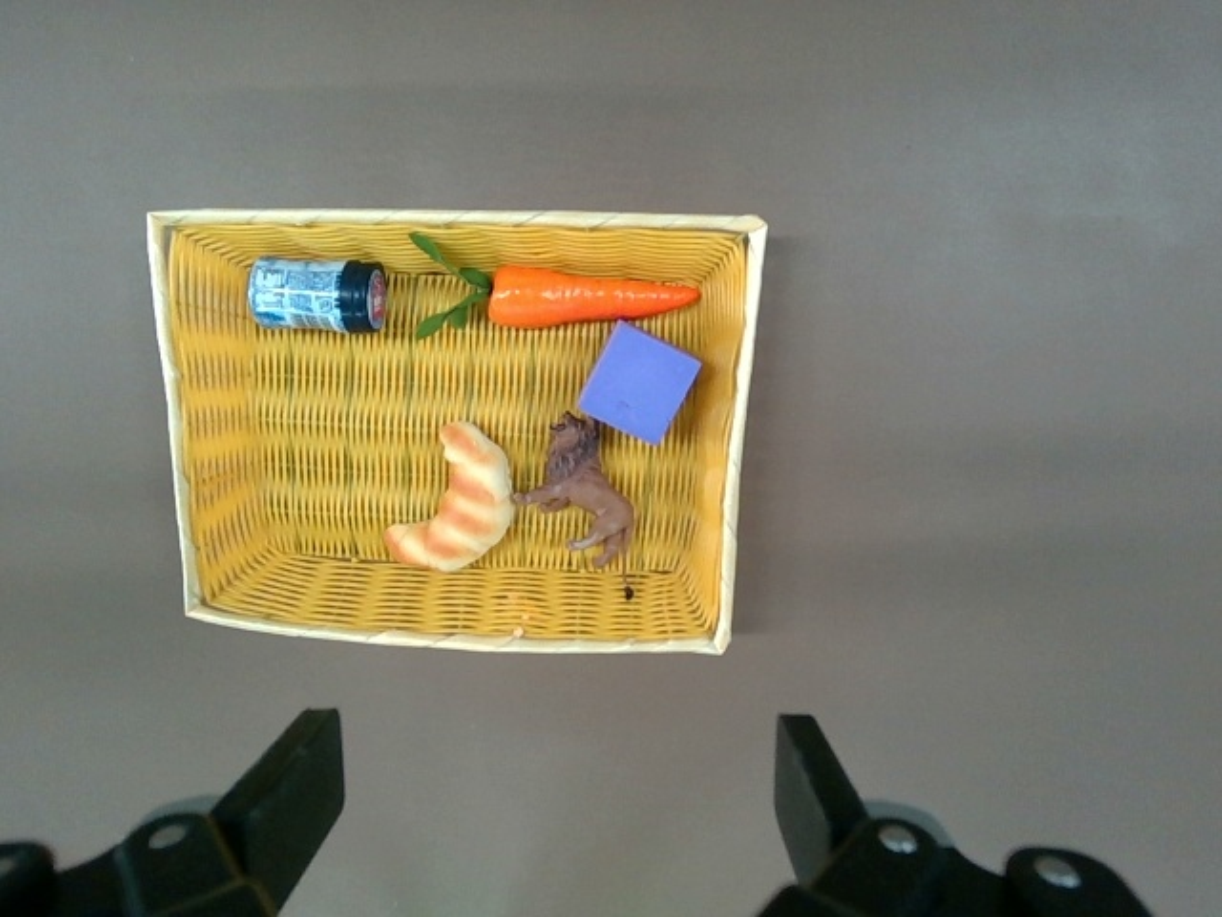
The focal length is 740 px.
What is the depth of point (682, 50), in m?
0.489
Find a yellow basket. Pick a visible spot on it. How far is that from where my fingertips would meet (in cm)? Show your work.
Where the fingertips would meet: at (567, 730), depth ≈ 16.4 cm
Yellow basket: at (302, 430), depth ≈ 54.9 cm
Ahead = object depth - fingertip depth = 54.9 - 16.4 = 38.5 cm
Right of the fingertips ≈ -22.3 cm
Down from the fingertips ≈ -8.3 cm
Total distance = √(ahead² + right² + down²) = √(38.5² + (-22.3)² + (-8.3)²) = 45.3 cm
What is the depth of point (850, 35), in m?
0.484
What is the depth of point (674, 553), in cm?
55.3
